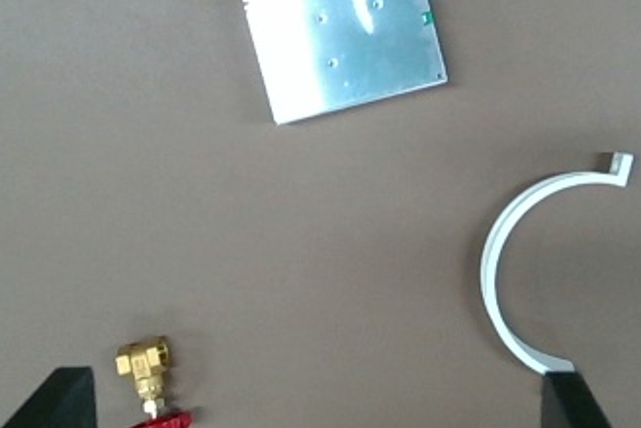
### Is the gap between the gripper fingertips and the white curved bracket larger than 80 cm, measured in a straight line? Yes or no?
no

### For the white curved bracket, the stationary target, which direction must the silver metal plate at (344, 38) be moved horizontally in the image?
right

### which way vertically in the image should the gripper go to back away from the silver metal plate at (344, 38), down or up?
down

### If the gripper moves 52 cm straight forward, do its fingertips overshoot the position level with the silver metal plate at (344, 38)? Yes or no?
yes

